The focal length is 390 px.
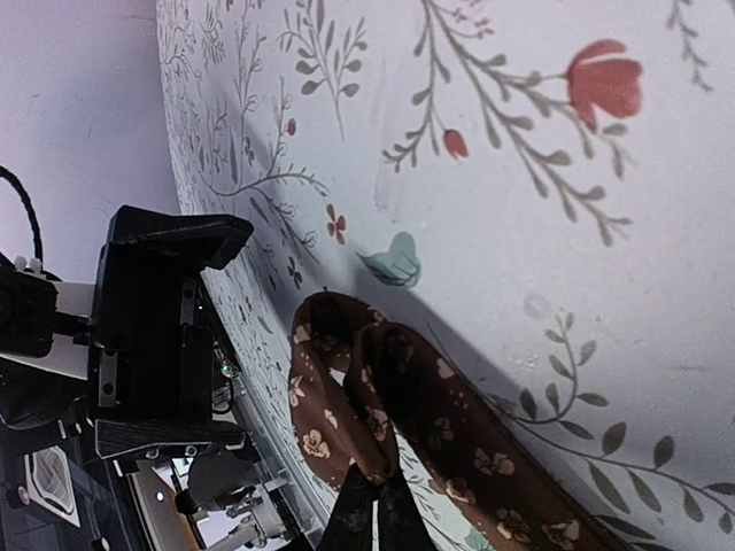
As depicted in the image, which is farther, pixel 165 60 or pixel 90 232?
pixel 90 232

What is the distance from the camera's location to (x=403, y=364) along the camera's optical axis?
94mm

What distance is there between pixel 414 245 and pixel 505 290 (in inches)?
1.05

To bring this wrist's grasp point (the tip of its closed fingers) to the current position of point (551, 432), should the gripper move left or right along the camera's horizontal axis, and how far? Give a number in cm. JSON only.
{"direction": "right", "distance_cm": 3.4}

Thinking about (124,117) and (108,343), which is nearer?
(108,343)

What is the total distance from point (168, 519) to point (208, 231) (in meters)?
5.499

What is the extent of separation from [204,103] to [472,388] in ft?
0.808

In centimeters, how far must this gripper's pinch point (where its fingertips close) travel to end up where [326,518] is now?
31.8

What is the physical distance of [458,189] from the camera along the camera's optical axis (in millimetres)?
71

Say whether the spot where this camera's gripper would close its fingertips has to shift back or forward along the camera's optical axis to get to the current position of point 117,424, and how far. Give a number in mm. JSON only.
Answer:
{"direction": "forward", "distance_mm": 42}

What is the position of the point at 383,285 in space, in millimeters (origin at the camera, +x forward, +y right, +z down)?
(105, 4, 3)

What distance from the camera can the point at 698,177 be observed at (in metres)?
0.034

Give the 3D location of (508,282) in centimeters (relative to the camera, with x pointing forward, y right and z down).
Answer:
(6.7, 2.5, 0.2)

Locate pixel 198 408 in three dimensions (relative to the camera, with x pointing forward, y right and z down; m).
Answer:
(0.188, -0.092, 0.073)

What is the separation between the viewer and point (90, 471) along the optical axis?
349.8cm

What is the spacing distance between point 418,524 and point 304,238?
10.7 cm

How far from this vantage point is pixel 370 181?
9.5 centimetres

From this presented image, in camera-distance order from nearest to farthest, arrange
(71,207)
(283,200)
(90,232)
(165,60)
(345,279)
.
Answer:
1. (345,279)
2. (283,200)
3. (165,60)
4. (71,207)
5. (90,232)

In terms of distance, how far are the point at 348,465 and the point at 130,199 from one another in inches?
26.07

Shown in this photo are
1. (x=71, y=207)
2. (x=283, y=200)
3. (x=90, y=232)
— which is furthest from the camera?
(x=90, y=232)

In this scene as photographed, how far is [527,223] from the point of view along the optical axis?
0.195 feet

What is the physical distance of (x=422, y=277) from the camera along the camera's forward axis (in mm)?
89

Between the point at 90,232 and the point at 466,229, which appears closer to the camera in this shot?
the point at 466,229

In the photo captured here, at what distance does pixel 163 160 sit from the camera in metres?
0.579

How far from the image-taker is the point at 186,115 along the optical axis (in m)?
0.314

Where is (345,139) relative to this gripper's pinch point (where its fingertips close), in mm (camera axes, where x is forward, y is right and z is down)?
(6, -8, -87)

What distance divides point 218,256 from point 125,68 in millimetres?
496
